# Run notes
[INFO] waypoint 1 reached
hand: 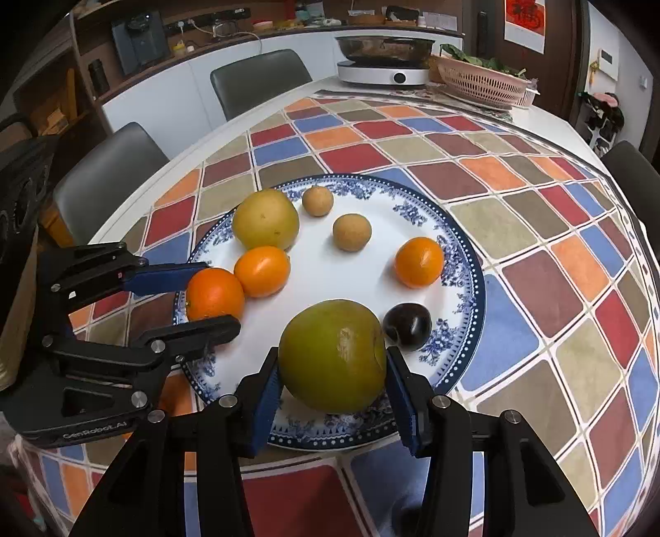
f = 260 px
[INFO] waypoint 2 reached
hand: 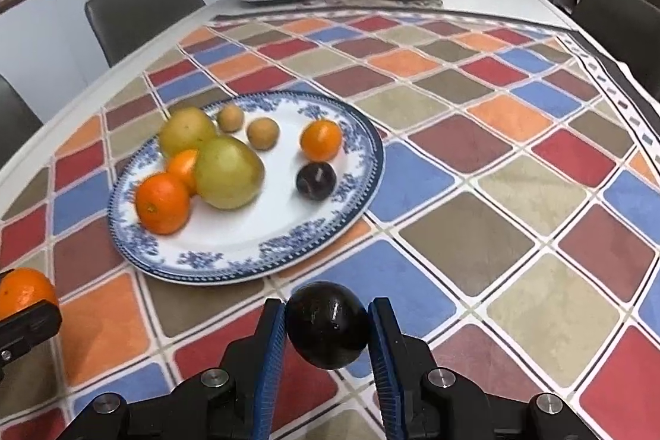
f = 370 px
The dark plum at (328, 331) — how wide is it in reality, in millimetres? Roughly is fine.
26

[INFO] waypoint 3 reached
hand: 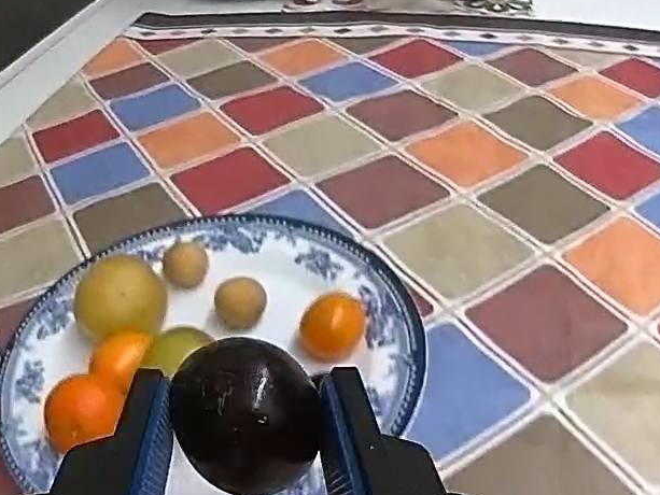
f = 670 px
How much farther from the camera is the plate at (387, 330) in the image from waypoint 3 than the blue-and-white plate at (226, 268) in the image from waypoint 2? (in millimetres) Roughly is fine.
116

